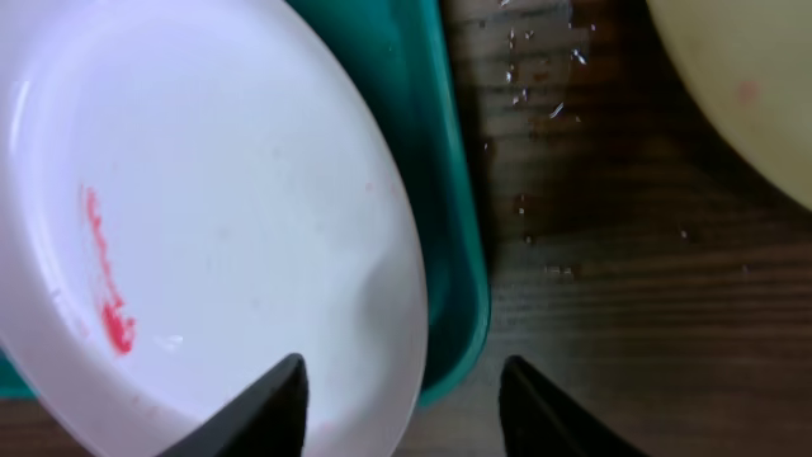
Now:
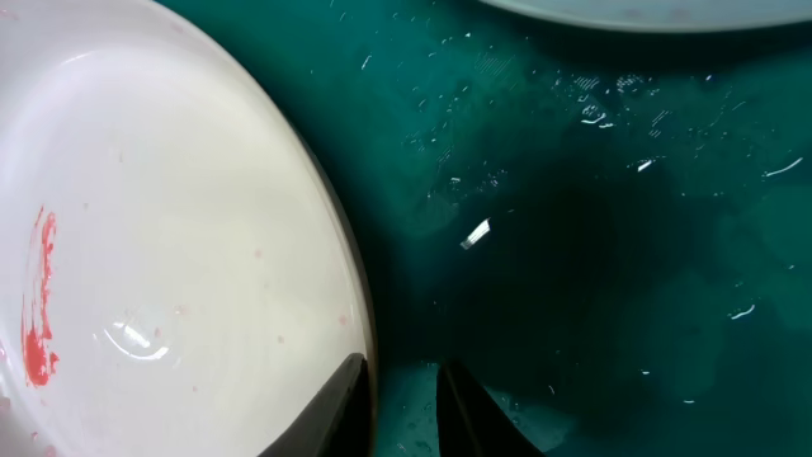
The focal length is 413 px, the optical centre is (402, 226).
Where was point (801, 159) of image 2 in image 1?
out of view
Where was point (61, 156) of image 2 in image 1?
out of view
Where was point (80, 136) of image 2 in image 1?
out of view
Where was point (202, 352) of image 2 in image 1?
out of view
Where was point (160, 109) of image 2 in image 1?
out of view
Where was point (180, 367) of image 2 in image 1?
out of view
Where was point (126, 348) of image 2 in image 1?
out of view
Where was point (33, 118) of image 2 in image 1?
out of view
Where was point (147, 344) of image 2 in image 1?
out of view
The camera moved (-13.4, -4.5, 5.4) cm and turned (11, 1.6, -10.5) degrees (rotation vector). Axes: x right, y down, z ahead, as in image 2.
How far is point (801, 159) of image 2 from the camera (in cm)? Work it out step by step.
Match in image 1: out of view, so can't triangulate
Depth by eye ≈ 7.9 cm
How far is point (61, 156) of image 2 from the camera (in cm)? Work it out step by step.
Match in image 1: out of view, so can't triangulate
Depth by eye ≈ 13.6 cm
